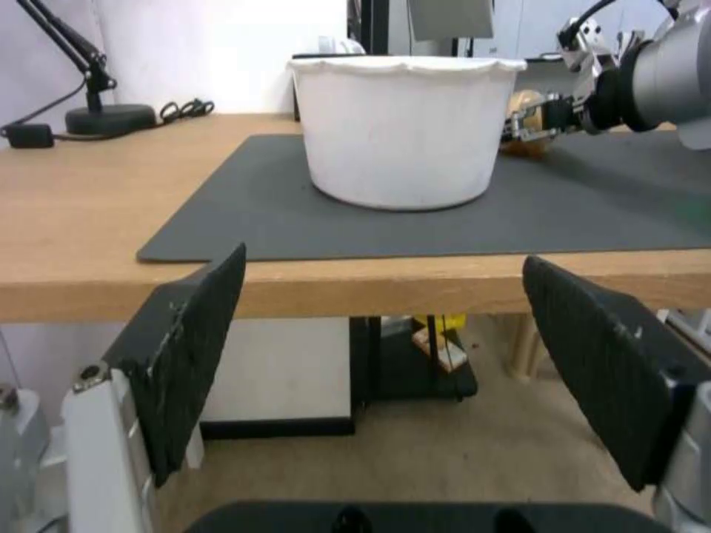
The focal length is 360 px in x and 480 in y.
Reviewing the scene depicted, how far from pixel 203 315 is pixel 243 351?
103.8cm

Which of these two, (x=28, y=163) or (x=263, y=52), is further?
(x=263, y=52)

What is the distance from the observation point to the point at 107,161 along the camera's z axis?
50.7 cm

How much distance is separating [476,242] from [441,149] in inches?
2.73

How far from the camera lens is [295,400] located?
1139mm

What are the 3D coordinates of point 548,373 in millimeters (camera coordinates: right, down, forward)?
(755, 311, 1393)

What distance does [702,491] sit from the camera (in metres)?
0.070

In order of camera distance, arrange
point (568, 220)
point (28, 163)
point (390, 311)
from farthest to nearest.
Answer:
point (28, 163)
point (568, 220)
point (390, 311)

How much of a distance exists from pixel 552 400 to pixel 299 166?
122.6cm

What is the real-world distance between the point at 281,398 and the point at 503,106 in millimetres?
980

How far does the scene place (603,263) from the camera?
279 mm

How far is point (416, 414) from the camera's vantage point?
1.239m

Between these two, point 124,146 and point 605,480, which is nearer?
point 124,146

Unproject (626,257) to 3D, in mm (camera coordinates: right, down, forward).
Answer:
(217, -5, 285)

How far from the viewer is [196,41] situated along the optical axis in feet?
2.648

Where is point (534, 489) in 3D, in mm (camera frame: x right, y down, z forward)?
(521, 485, 1033)

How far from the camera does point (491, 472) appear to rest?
3.520 ft

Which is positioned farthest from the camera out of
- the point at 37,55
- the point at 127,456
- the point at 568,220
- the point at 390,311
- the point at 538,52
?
the point at 538,52

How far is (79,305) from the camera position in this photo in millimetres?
268

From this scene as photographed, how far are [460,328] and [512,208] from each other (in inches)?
51.94

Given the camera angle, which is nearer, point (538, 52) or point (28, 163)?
point (28, 163)

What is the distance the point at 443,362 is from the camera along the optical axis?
1.278 meters

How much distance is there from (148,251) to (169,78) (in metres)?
0.681
